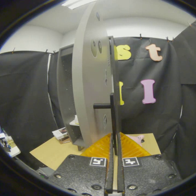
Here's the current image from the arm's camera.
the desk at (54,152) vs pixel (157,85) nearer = desk at (54,152)
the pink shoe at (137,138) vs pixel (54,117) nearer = pink shoe at (137,138)
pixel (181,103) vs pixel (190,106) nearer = pixel (190,106)
